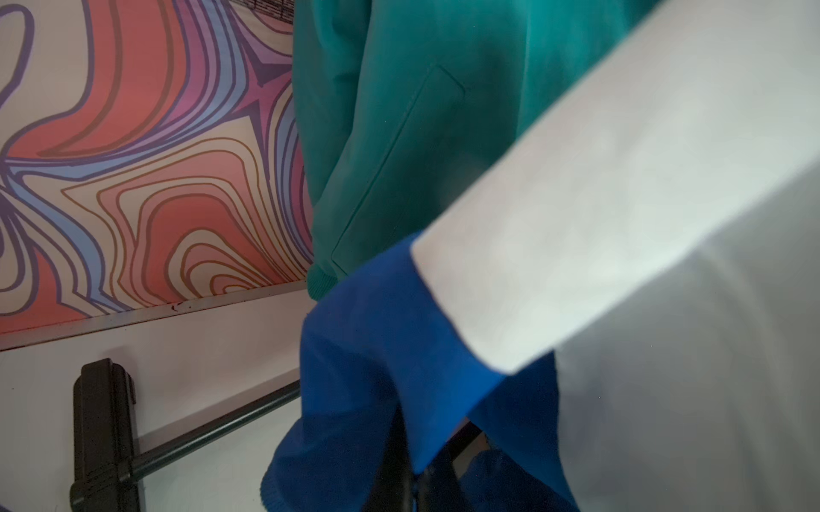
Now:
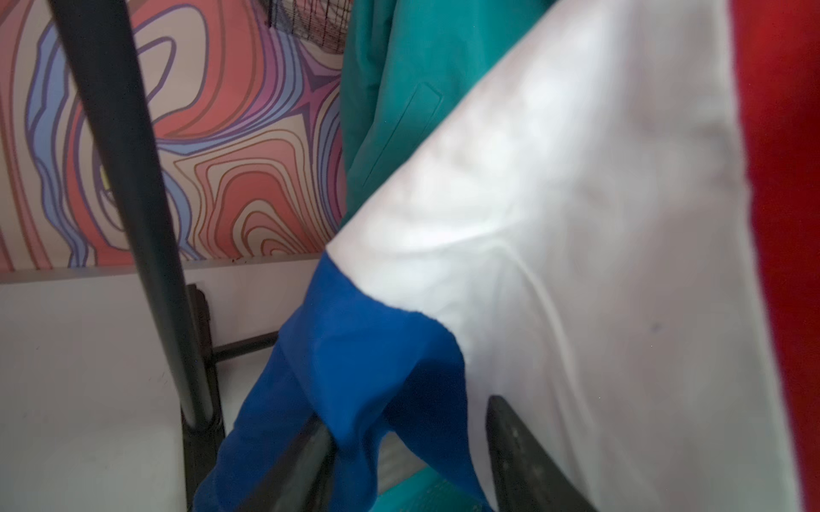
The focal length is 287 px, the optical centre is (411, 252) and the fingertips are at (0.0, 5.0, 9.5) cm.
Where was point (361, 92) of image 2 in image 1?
[327, 83]
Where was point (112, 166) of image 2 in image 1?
out of view
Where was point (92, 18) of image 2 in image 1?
out of view
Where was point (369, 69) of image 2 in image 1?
[337, 46]
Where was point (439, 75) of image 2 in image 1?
[465, 51]
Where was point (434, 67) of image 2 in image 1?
[459, 35]
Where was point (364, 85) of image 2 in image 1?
[331, 72]
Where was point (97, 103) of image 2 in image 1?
out of view
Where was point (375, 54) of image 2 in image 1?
[346, 22]
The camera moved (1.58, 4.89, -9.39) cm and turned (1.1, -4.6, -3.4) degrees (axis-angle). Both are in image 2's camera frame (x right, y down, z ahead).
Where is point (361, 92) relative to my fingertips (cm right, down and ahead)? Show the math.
Same point in image 1: (327, 83)
Lens distortion: small
With the camera's turn undone = (327, 83) rotated by (-1.1, 4.6, 3.4) degrees = (362, 89)
Parallax in y = 89 - 92 = -3 px, too small to triangulate
Depth by eye ~ 25.1 cm
Right of the camera ~ -4.4 cm
Down from the camera ~ -13.1 cm
From the fingertips = (right, down, depth) - fingertips = (-4.4, -13.1, 25.1) - (0.0, 5.0, 9.5) = (-4.4, -18.1, 15.6) cm
Between the fingers? no
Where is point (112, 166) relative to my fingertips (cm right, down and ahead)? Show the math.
Same point in image 1: out of view, so can't triangulate
Depth by eye ~ 13.1 cm
Right of the camera ~ -13.7 cm
Down from the camera ~ -3.7 cm
From the fingertips = (right, down, depth) - fingertips = (-13.7, -3.7, 13.1) - (0.0, 5.0, 9.5) = (-13.7, -8.7, 3.6) cm
Between the fingers? no
